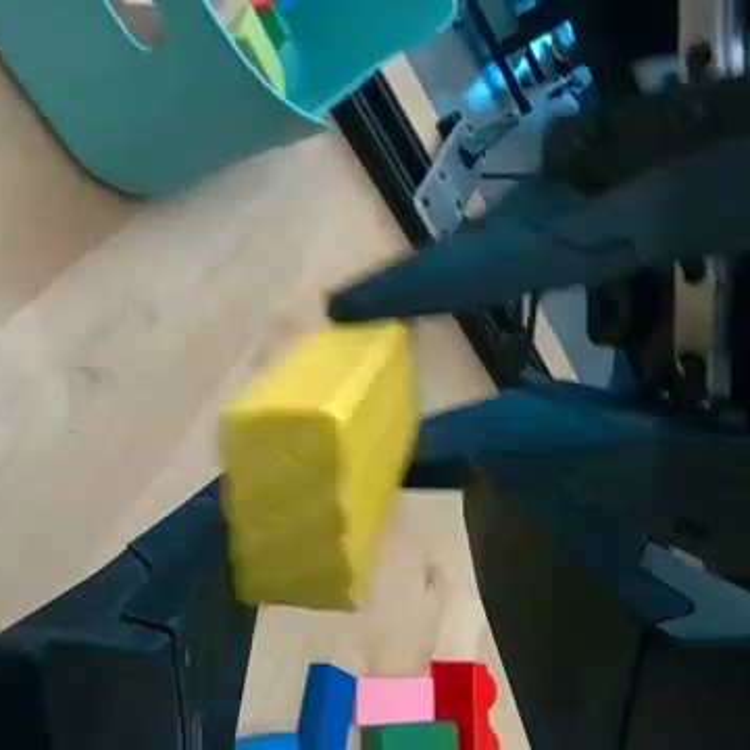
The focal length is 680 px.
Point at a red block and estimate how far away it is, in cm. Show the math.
Position in the image: (463, 680)
Endpoints: (436, 705), (492, 705)
Span in the image = 492 − 436 = 56 px
Physical span ≈ 3.6 cm
Depth = focal length × physical span ÷ span in the image = 680 × 3.6 ÷ 56 = 43.7 cm
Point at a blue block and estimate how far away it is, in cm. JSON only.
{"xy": [330, 688], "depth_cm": 34.6}
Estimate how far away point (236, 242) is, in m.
0.395
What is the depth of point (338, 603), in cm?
8.0
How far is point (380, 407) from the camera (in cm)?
9.2
